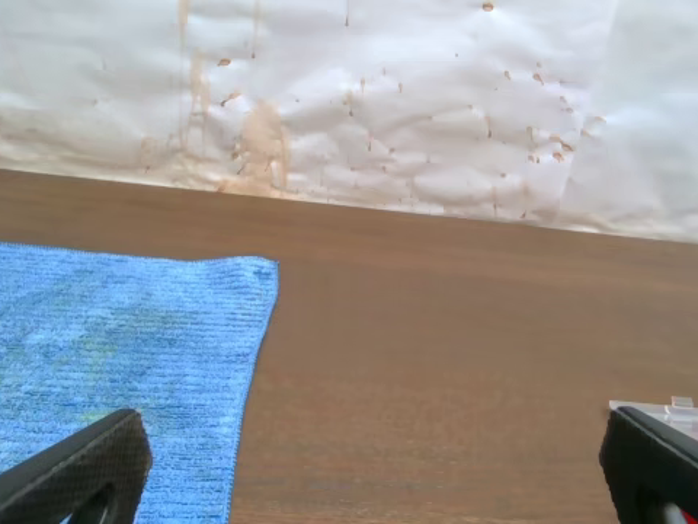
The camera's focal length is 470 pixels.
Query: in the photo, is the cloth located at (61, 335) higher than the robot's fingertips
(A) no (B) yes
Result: (B) yes
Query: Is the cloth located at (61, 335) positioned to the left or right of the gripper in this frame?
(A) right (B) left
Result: (B) left
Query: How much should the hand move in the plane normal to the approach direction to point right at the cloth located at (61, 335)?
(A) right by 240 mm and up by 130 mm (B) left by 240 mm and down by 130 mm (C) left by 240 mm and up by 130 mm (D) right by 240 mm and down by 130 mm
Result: (B) left by 240 mm and down by 130 mm
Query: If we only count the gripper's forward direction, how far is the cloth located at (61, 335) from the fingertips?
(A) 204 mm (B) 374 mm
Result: (A) 204 mm
